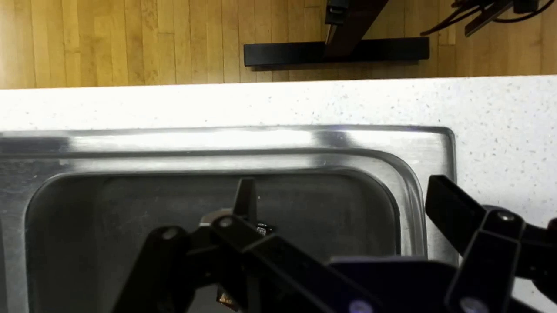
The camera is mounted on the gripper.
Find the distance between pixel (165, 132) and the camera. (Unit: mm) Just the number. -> 290
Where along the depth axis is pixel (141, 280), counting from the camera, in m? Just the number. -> 0.086
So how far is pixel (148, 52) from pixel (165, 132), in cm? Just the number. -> 97.2
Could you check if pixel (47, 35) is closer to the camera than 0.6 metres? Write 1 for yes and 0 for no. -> 0
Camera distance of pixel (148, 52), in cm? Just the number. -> 112.5
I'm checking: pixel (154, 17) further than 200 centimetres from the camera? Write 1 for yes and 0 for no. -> 0
